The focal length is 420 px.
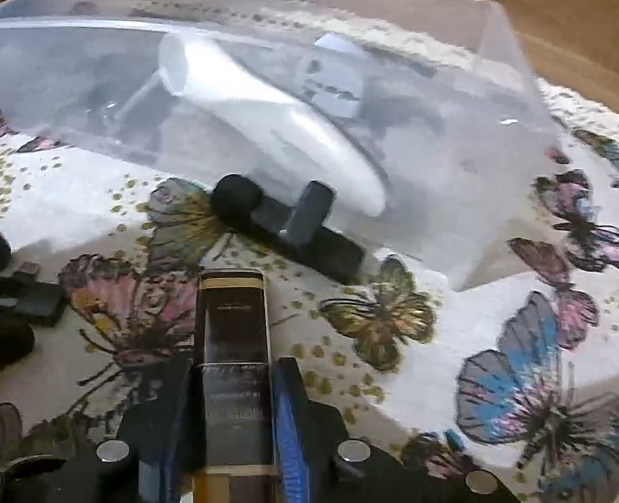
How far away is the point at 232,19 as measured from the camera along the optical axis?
28.6 cm

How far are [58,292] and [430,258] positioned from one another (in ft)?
0.45

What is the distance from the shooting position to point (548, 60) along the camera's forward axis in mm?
324

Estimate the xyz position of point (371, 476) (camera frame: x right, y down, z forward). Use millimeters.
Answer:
(14, 43, 73)

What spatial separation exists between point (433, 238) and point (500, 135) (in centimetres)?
5.0

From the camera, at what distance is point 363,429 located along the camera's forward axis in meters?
0.12

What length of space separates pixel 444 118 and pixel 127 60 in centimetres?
11.1

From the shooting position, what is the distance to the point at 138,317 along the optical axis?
0.13m

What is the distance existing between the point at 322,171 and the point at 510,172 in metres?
0.07

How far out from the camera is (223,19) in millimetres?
287

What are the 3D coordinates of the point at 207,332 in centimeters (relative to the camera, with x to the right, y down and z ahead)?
(-3.0, 2.4, 11.9)

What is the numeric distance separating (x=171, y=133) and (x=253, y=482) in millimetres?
130

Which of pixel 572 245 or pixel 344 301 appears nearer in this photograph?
pixel 344 301

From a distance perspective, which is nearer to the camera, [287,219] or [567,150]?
[287,219]

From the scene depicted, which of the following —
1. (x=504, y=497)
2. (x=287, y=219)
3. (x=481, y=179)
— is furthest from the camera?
(x=287, y=219)

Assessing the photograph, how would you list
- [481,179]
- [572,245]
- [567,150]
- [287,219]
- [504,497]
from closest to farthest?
[504,497]
[481,179]
[287,219]
[572,245]
[567,150]

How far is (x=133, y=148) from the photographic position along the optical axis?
171 millimetres

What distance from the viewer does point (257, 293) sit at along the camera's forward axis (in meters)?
0.13

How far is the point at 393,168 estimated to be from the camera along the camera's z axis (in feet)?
0.44

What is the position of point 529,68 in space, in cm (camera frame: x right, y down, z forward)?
(8.6, -6.8, 13.3)

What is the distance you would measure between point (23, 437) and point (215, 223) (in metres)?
0.10

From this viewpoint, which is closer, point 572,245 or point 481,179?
point 481,179

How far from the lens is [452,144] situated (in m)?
0.12
